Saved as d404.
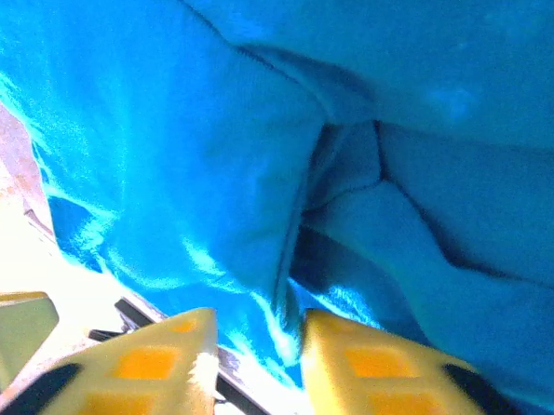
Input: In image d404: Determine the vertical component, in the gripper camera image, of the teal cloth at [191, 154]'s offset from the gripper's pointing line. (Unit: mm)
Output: 40 millimetres up
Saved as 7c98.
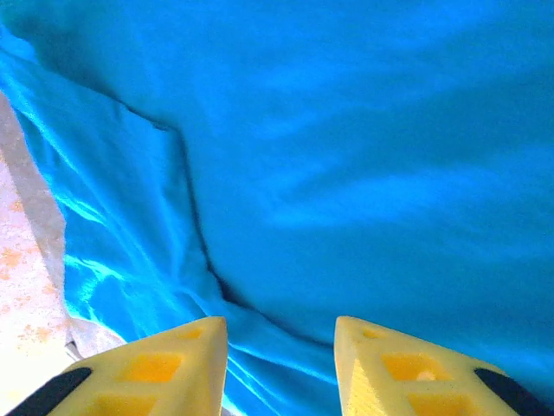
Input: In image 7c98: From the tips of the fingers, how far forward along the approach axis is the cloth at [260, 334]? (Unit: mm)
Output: around 58 millimetres
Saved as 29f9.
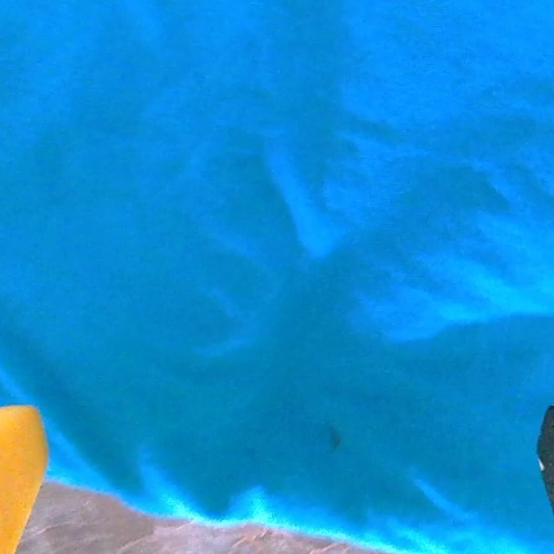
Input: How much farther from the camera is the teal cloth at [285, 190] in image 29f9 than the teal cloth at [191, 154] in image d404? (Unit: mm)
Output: 36 millimetres
